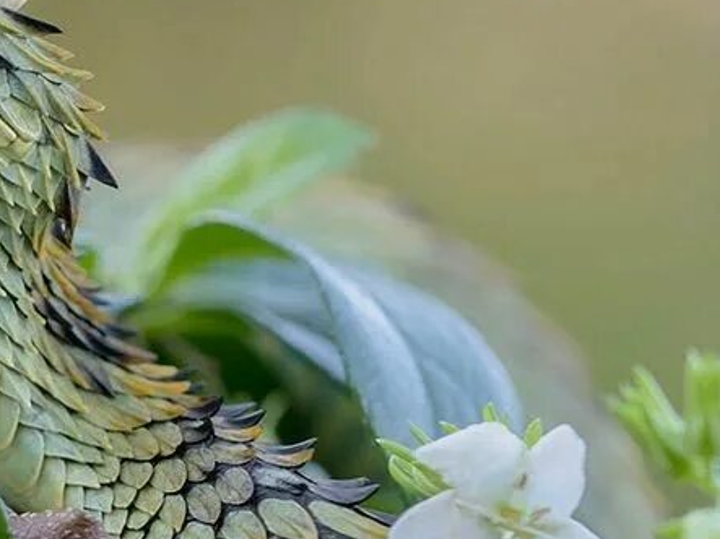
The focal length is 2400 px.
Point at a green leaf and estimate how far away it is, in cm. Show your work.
Pixel: (345, 327)
Edge pixels: (176, 252), (520, 411)
Size in pixels = sqrt((520 - 176)^2 + (411 - 252)^2) = 379 px
True size: about 2.5 cm
Depth = focal length * true size / size in pixels = 2400 * 2.5 / 379 = 15.8 cm
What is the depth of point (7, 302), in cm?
14.7
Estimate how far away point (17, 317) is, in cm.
14.7
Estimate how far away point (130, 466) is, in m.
0.146
